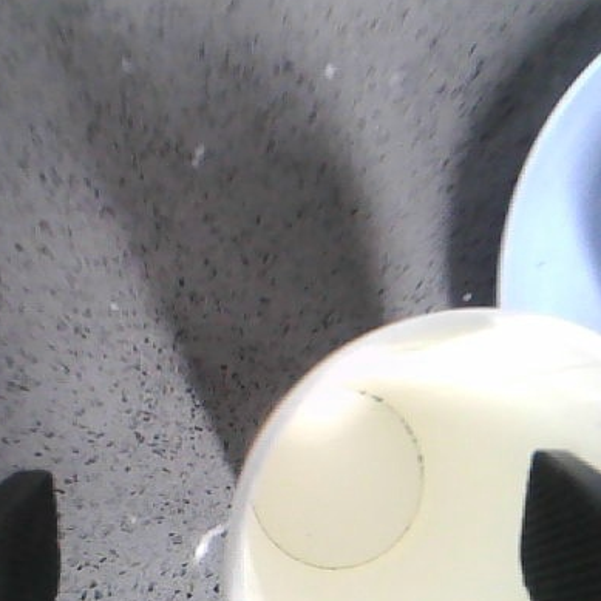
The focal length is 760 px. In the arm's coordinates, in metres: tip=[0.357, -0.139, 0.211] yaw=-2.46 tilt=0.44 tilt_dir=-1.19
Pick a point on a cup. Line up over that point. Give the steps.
Cup: at (377, 598)
Spot straight below the gripper: (271, 483)
Gap right in the image ≈ 0.042 m
Gap up in the image ≈ -0.046 m
Image right, in the arm's axes = (cos(yaw), sin(yaw)) = (cos(-2.46), sin(-2.46)) = (-0.777, -0.630)
Image up, in the arm's axes = (-sin(yaw), cos(yaw)) = (0.630, -0.777)
Move = gap right × image right + gap up × image up = 0.042 × (-0.777, -0.630) + (-0.046) × (0.630, -0.777) = (-0.062, 0.009) m
Target = tip + move = (0.357, -0.139) + (-0.062, 0.009) = (0.295, -0.130) m
Distance to move = √((-0.062)² + 0.009²) = 0.063 m
Lined up before moving (within 0.02 m)? 0.063 ≥ 0.02, so no
